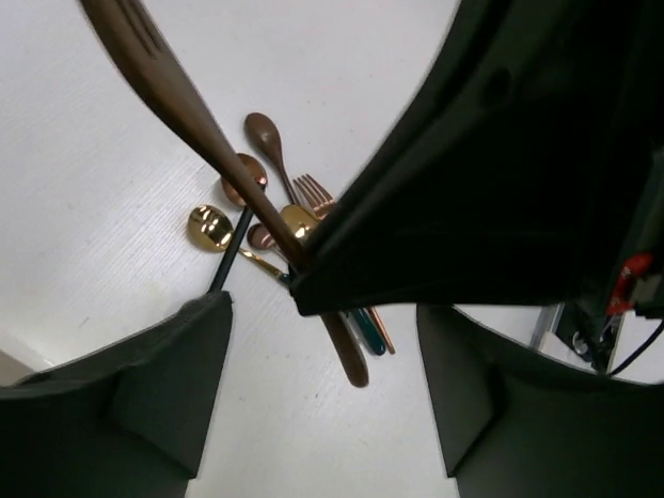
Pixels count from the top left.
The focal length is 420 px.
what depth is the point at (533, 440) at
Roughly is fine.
2 inches.
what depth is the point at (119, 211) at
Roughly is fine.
15 inches.
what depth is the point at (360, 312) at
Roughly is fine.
17 inches.
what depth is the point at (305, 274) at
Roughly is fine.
5 inches.
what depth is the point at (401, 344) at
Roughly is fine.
18 inches.
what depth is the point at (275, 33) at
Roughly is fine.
19 inches.
